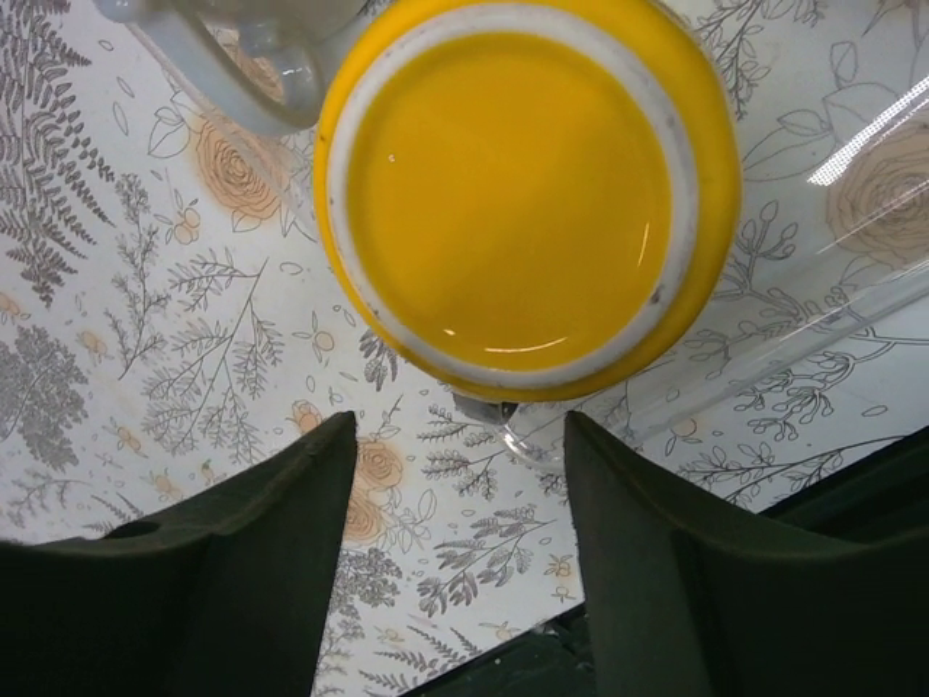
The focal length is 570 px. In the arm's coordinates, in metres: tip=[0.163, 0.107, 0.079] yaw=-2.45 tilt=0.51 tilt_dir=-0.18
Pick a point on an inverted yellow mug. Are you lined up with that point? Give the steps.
Inverted yellow mug: at (508, 189)
Spot straight below the gripper: (528, 321)
Gap right in the picture ≈ 0.015 m (measured in the arm's xy plane; from this camera angle, the point appears left of the landing spot)
Gap up in the picture ≈ 0.065 m
Picture right, in the arm's axes = (cos(yaw), sin(yaw)) = (cos(-2.45), sin(-2.45)) = (-0.770, -0.638)
Picture up, in the arm's axes = (-sin(yaw), cos(yaw)) = (0.638, -0.770)
Move = gap right × picture right + gap up × picture up = 0.015 × (-0.770, -0.638) + 0.065 × (0.638, -0.770) = (0.030, -0.060) m
Goal = tip + move = (0.163, 0.107) + (0.030, -0.060) = (0.193, 0.047) m
Distance to move = √(0.030² + (-0.060)²) = 0.067 m
Lined up (within 0.02 m)? 0.067 ≥ 0.02, so no
